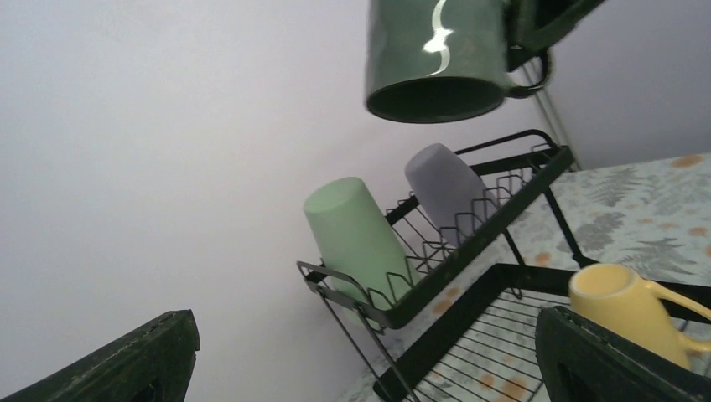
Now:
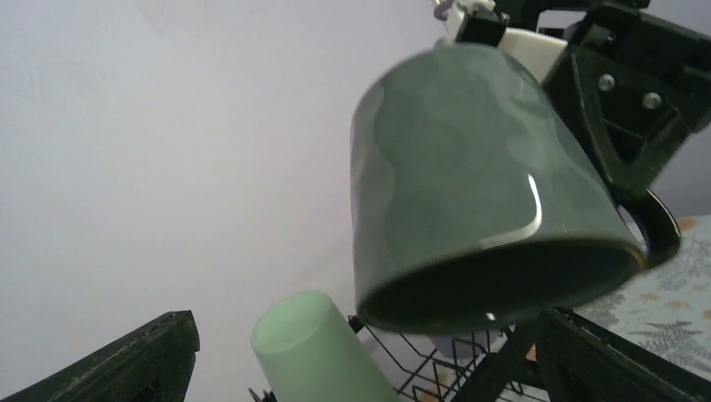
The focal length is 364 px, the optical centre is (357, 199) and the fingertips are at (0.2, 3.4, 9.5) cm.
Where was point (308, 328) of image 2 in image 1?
[346, 195]
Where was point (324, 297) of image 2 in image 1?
[358, 180]
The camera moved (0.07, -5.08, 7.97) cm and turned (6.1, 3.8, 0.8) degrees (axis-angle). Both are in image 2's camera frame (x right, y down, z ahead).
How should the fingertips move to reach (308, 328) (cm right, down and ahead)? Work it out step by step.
Match in image 1: (346, 195)
Lens distortion: small
With the camera's turn undone = (346, 195) rotated by (-6.1, -3.8, -0.8) degrees = (322, 234)
Shift in y = 234 - 328 = -94 px
Pixels from centre = 234 - 199 = 35 px
Depth = (focal length * move down - pixels from centre * move ahead) / shift = (364 * (-5.08) - 35 * 7.97) / (-94) = (-1849.12 - 278.95) / (-94) = -2128.07 / (-94) = 22.6 cm
Right of the camera = (x - centre x) * depth / focal length = (308 - 357) * 22.6 / 364 = -3.0 cm
Down from the camera = (y - centre y) * depth / focal length = (328 - 199) * 22.6 / 364 = 8.0 cm
From the fingertips = (right, down, depth) - fingertips = (-3.0, 8.0, 22.6) - (0.2, 3.4, 9.5) = (-3.2, 4.6, 13.1) cm
Between the fingers? no
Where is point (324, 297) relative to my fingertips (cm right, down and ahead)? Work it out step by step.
Match in image 1: (358, 180)
Lens distortion: small
With the camera's turn undone = (358, 180) rotated by (-6.1, -3.8, -0.8) degrees = (334, 219)
Shift in y = 219 - 297 = -78 px
Pixels from centre = 219 - 199 = 20 px
Depth = (focal length * move down - pixels from centre * move ahead) / shift = (364 * (-5.08) - 20 * 7.97) / (-78) = (-1849.12 - 159.4) / (-78) = -2008.52 / (-78) = 25.8 cm
Right of the camera = (x - centre x) * depth / focal length = (324 - 357) * 25.8 / 364 = -2.3 cm
Down from the camera = (y - centre y) * depth / focal length = (297 - 199) * 25.8 / 364 = 6.9 cm
From the fingertips = (right, down, depth) - fingertips = (-2.3, 6.9, 25.8) - (0.2, 3.4, 9.5) = (-2.5, 3.5, 16.3) cm
Between the fingers? no
